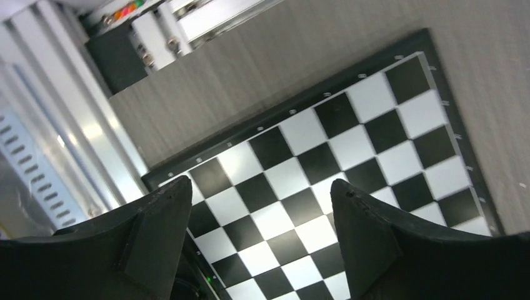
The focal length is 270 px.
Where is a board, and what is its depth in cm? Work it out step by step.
Location: (369, 143)
Opposite edges: (197, 258), (464, 130)
Apparent span = sqrt((464 - 197)**2 + (258 - 130)**2) = 296 px
Actual span ~ 27.2 cm
Distance = focal length * actual span / apparent span = 270 * 27.2 / 296 = 24.8 cm
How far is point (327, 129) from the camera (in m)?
0.23
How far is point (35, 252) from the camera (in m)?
0.05
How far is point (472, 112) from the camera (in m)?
0.24
